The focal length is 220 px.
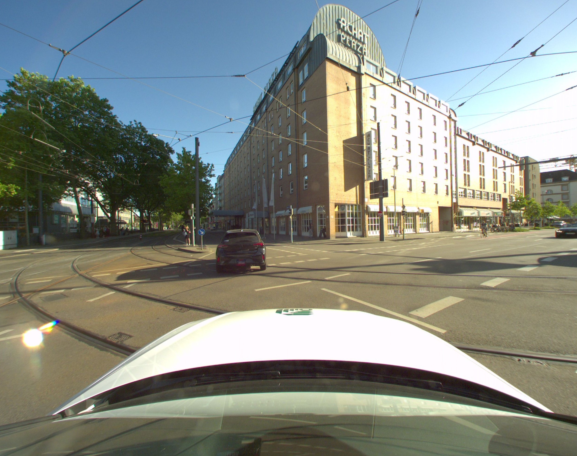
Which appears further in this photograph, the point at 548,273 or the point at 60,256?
the point at 60,256

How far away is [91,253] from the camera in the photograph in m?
16.9

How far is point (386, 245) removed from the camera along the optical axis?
55.1 feet

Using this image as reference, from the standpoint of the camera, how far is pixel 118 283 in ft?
22.5

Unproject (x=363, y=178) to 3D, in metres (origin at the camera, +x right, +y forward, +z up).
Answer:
(8.92, 26.42, 5.84)

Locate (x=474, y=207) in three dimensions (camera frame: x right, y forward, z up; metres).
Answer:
(36.69, 43.83, 4.05)

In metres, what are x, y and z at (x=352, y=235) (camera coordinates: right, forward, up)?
(7.39, 25.76, -0.86)

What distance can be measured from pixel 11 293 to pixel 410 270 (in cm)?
1149

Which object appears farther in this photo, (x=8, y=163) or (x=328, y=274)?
(x=8, y=163)

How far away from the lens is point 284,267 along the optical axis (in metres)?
8.41

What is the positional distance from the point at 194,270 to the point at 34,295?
4.01 metres

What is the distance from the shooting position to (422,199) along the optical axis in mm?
33414

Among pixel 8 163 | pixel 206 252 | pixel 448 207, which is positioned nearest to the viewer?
pixel 206 252

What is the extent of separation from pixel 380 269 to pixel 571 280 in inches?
173

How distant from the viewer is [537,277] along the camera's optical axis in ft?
19.3

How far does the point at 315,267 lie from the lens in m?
8.34

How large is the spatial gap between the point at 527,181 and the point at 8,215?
394ft

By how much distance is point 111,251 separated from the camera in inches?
707

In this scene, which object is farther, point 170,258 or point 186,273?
point 170,258

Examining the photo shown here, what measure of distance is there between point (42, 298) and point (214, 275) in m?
4.02

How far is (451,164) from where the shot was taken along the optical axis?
127 ft

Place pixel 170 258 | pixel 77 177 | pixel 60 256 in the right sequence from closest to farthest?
pixel 170 258
pixel 60 256
pixel 77 177

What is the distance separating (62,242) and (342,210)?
33.0 metres
